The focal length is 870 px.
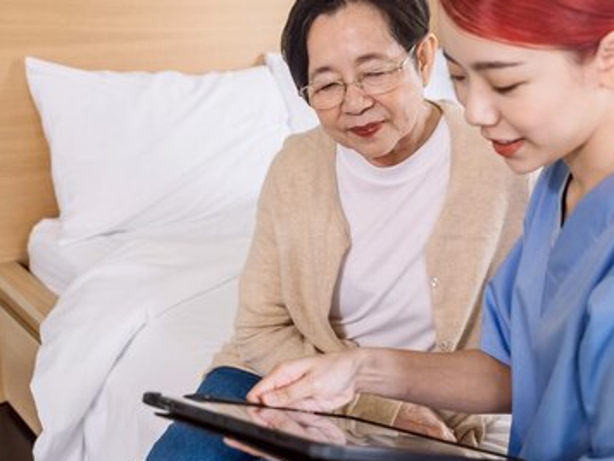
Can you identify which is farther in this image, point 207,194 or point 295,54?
point 207,194

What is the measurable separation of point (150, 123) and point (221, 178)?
0.71 feet

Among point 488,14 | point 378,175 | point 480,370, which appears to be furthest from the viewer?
point 378,175

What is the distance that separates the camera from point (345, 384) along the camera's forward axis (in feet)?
3.48

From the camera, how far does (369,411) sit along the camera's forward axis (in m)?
1.20

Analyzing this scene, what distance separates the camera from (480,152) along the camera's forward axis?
1.27m

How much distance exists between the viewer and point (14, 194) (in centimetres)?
210

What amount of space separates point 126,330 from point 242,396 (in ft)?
1.22

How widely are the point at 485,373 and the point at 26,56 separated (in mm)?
1443

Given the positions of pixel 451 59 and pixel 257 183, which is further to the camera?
pixel 257 183

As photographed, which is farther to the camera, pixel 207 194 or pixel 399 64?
pixel 207 194

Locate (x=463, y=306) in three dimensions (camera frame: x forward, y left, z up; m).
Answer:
(1.23, -0.22, -0.11)

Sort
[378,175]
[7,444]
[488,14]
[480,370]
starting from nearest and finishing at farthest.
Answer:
[488,14] → [480,370] → [378,175] → [7,444]

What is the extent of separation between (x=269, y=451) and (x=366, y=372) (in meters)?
0.34

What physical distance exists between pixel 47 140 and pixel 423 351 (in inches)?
50.2

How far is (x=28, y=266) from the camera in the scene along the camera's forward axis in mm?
2135

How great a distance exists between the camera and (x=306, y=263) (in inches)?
51.9

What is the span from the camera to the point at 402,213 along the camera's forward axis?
50.9 inches

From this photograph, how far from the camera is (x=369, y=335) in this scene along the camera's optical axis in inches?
52.4

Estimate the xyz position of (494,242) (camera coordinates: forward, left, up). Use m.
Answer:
(1.24, -0.26, -0.02)

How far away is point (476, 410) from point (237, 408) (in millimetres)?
341

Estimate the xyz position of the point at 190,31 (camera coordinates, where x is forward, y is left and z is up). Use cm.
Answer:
(231, 31, 53)

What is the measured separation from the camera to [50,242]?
200cm
